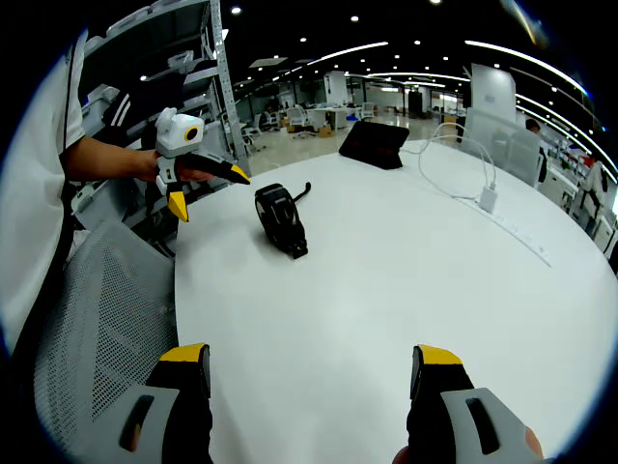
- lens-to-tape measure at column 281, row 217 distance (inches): 10.6
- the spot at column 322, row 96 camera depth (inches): 189.2
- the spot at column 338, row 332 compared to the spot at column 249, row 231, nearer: spot at column 338, row 332
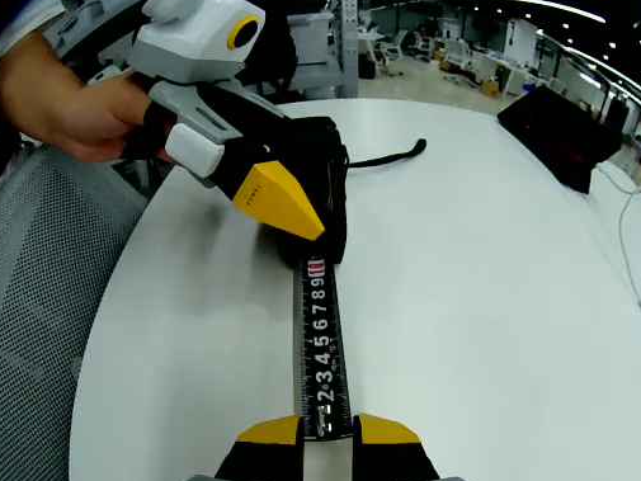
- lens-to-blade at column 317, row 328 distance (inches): 5.0
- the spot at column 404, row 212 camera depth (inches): 8.7
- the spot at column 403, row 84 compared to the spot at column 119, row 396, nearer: spot at column 119, row 396
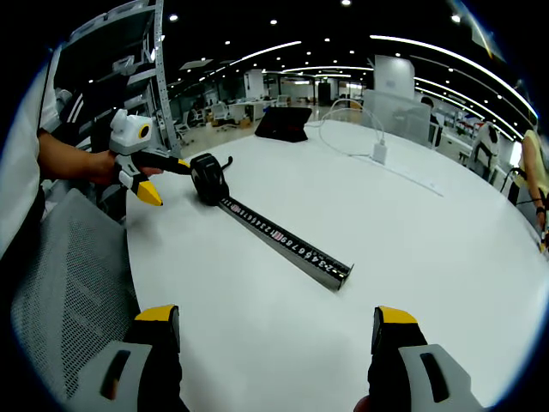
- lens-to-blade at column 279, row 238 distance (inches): 9.0
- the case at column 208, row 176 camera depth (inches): 11.3
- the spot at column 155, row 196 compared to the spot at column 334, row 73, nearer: spot at column 155, row 196
